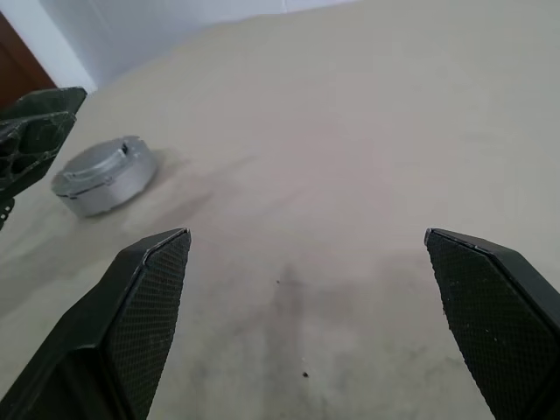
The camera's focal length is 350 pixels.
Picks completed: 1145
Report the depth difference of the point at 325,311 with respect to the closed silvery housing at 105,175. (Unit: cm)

About -10.6 cm

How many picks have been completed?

1145 picks

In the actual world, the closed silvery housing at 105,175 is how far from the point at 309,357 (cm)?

About 20.7 cm

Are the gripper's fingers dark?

Yes, they're dark.

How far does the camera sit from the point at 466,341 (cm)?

About 8.2 cm

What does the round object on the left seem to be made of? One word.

Metal

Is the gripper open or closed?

The gripper is open.

